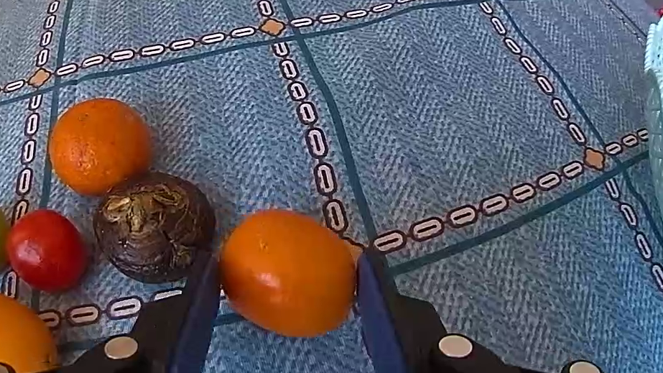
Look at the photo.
The width across the orange seen at (286, 271) works out to 3.8 cm.
By my estimate, the dark round fruit seen at (150, 222) is 13.4 cm from the camera.
From the viewpoint of this photo, the orange seen at (286, 271) is 11.2 cm away.
